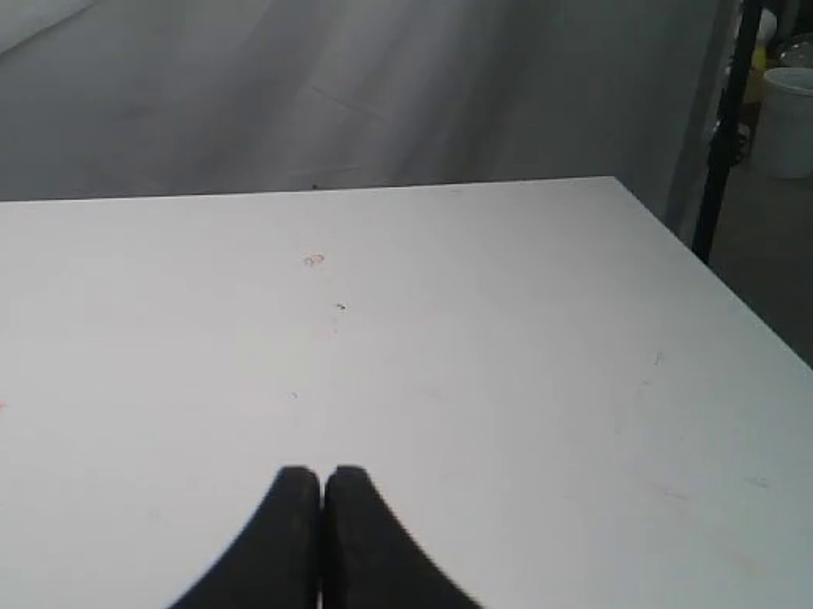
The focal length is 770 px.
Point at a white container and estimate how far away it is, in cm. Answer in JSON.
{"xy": [791, 118], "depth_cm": 241.0}
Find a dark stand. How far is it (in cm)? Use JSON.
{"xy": [731, 126], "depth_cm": 91.2}
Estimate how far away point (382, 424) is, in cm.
41.5
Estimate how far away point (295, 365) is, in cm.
45.9
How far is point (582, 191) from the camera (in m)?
0.669
